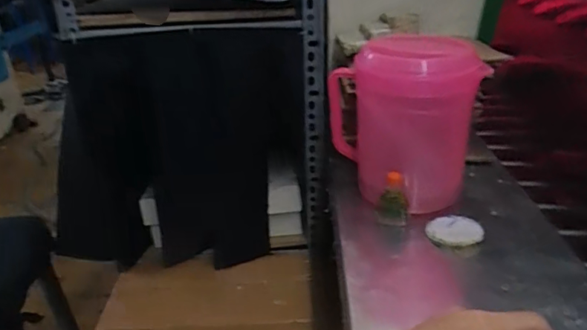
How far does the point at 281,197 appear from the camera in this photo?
898 millimetres

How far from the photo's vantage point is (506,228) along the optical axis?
547 millimetres

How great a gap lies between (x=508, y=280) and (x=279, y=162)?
0.685 meters

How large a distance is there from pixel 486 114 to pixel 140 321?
0.726 m

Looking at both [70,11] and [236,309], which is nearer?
[70,11]

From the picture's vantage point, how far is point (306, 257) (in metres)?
0.890

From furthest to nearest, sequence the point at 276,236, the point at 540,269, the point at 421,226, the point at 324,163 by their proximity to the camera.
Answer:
the point at 276,236 → the point at 324,163 → the point at 421,226 → the point at 540,269

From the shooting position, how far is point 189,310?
32.89 inches

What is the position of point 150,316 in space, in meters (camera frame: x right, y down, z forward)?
(-0.238, 0.253, 0.834)

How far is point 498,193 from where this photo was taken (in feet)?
2.063

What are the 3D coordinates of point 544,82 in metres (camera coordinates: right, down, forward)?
(0.598, -0.198, 1.193)

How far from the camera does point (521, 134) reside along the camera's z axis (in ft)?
3.120

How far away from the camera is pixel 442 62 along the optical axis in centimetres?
51.6

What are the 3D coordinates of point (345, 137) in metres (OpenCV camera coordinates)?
(0.069, -0.037, 0.669)

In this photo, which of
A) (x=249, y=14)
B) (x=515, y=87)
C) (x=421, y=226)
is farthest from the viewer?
(x=515, y=87)

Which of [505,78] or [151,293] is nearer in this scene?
[151,293]

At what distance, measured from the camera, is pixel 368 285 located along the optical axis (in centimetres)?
48.0

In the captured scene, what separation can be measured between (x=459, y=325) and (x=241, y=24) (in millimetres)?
532

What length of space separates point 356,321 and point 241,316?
40.3cm

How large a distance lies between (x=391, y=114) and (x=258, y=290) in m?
0.447

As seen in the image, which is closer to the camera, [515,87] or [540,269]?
[540,269]

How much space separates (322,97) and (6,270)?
0.688 m

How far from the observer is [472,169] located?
686 millimetres
